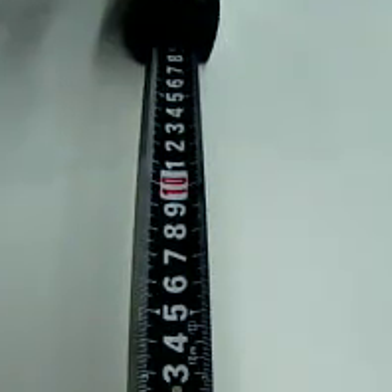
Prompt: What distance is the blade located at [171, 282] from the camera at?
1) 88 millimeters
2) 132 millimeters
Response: 2)

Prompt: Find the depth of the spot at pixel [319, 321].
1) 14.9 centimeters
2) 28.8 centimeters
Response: 1)

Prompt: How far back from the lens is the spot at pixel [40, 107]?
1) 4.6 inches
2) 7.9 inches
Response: 2)

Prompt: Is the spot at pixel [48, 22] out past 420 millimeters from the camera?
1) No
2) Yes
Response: 1)

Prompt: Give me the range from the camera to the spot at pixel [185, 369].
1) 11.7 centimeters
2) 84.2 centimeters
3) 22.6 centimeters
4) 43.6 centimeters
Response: 1)

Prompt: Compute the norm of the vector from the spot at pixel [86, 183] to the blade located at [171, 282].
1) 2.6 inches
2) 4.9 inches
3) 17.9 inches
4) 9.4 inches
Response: 1)

